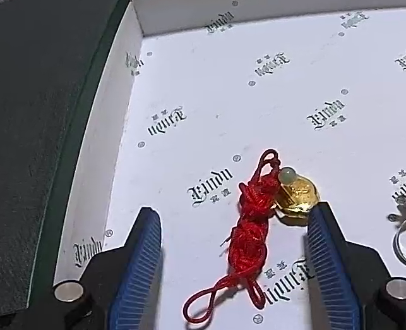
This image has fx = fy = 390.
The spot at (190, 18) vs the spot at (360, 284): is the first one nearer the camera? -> no
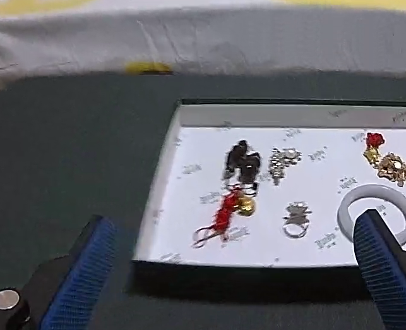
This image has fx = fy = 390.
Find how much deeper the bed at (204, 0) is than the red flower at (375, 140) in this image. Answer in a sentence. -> It's 20.9cm deeper.
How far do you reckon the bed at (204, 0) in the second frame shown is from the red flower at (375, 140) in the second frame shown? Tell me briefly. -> Looks like 36.9cm.
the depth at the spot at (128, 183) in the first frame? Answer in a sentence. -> The camera is 16.2cm from the spot at (128, 183) in the first frame.
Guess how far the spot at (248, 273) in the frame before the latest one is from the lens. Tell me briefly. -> Approximately 12.1cm.
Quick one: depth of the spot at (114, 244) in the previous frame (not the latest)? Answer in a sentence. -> I'd say 14.6cm.
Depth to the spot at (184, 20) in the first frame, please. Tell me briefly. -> Roughly 21.3cm.
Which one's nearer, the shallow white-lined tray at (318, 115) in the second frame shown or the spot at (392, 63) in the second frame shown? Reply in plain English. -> the shallow white-lined tray at (318, 115) in the second frame shown
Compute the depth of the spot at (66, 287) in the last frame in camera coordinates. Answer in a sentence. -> The camera is 8.4cm from the spot at (66, 287) in the last frame.
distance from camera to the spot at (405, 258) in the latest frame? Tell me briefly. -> Maybe 8.6cm.
